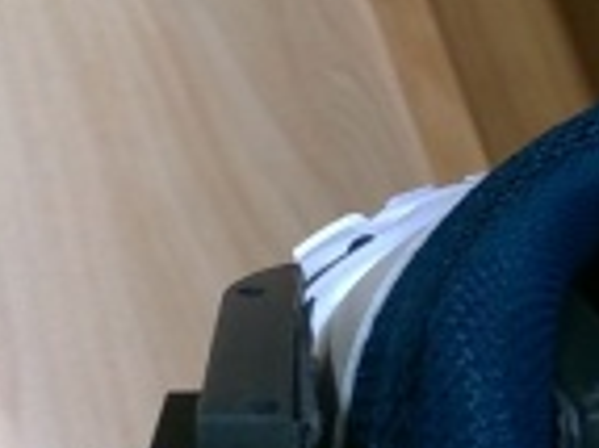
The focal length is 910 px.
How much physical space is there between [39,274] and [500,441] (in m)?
0.28

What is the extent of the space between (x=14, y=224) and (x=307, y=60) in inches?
5.16

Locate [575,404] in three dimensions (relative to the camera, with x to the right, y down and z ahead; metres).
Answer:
(0.024, 0.015, 0.077)

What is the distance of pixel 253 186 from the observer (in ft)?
1.17

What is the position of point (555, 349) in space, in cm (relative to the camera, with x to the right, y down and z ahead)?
(2.4, 1.2, 8.4)

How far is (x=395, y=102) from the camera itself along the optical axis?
0.37 m

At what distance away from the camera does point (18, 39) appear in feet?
1.17

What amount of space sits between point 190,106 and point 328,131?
0.181ft

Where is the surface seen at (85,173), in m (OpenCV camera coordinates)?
(-0.081, -0.019, 0.349)

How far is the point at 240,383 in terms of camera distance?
85 millimetres

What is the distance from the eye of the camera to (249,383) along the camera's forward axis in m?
0.09

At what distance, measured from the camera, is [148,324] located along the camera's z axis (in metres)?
0.34

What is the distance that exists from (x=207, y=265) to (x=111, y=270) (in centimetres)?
3.6

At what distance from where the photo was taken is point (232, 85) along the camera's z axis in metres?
0.36

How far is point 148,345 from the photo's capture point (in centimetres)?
33.7

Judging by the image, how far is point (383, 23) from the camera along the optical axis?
0.38 metres
